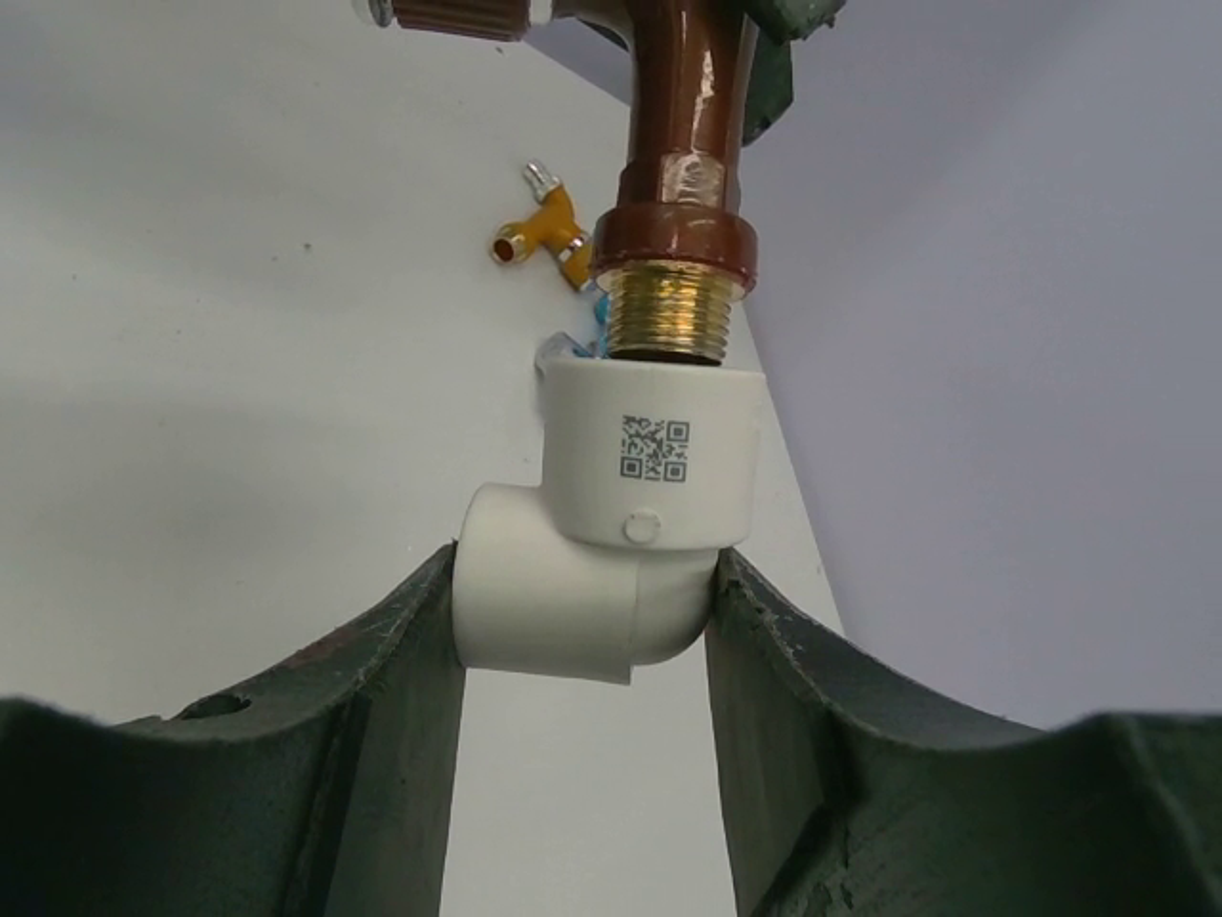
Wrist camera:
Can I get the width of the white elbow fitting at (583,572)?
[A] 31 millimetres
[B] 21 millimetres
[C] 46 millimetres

C

